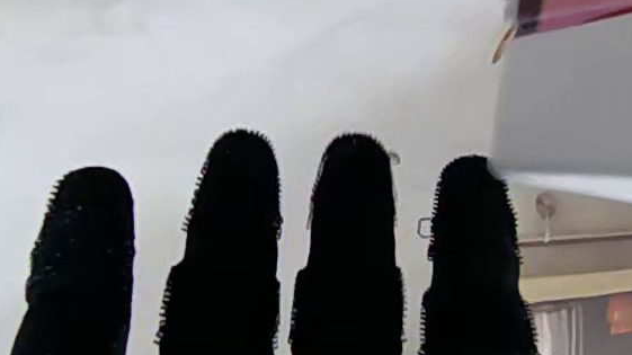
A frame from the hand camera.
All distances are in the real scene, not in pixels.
Judging from the image, how far is point (331, 72) from point (571, 231)?
35.0 centimeters
Need the farther of point (490, 105) and point (204, 131) from the camera.
Point (490, 105)
I want to know how far point (571, 231) is from the camera.
73.0 centimeters
Report the point-to-point distance between point (490, 105) and point (172, 196).
37.0 centimeters
How far is point (331, 72) from where the picture was taken?
63.9 centimeters
As seen in the photo, which lies farther from the camera: point (172, 196) or point (468, 151)?
Point (468, 151)
need distance point (204, 131) to point (400, 141)
21.0 centimeters
